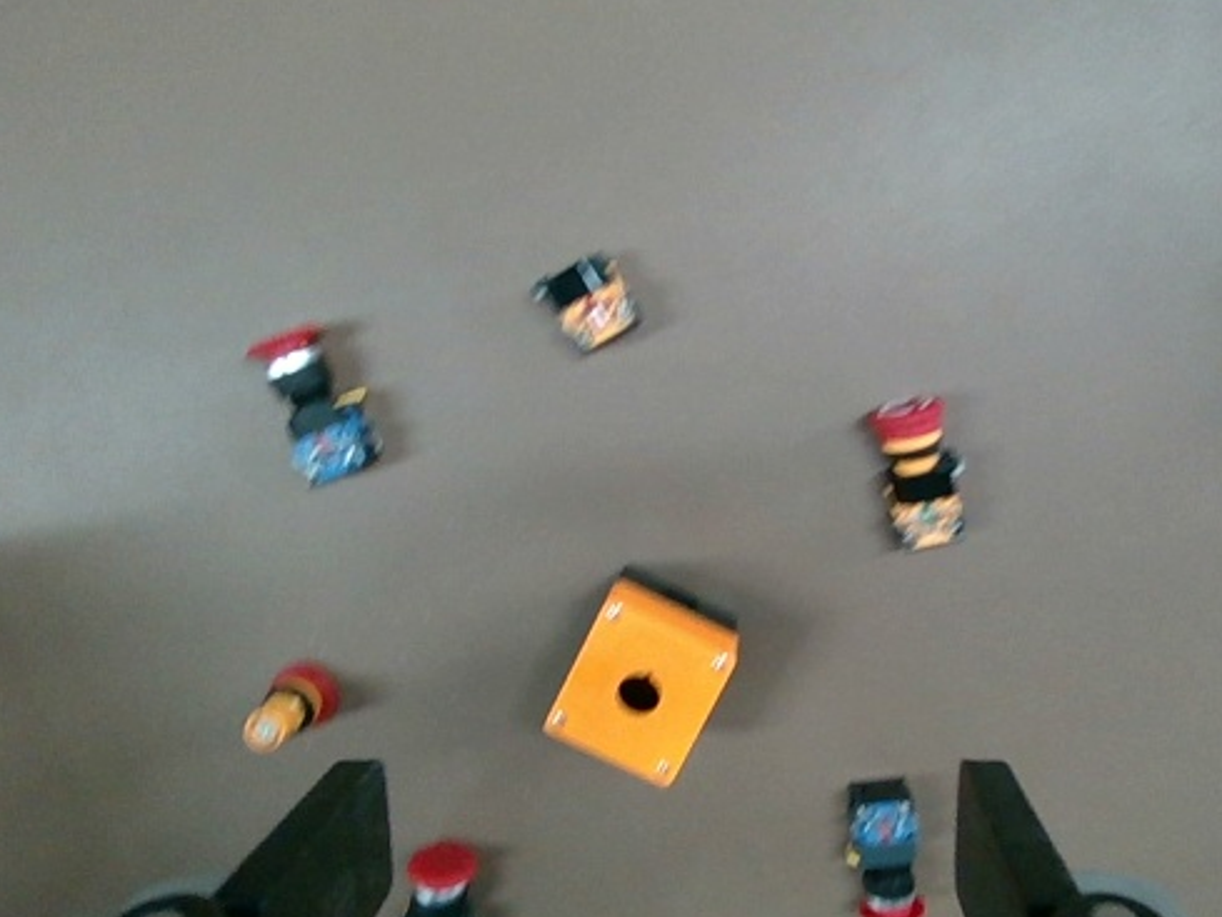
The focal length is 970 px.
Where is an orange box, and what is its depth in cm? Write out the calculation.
Position in the image: (655, 663)
Endpoints: (584, 647), (711, 711)
Apparent span = sqrt((711 - 584)^2 + (711 - 647)^2) = 142 px
Real span ≈ 7.1 cm
Distance = focal length * real span / apparent span = 970 * 7.1 / 142 = 48.5 cm
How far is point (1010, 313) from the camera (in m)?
0.51
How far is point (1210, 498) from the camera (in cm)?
52.5
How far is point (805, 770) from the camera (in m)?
0.56
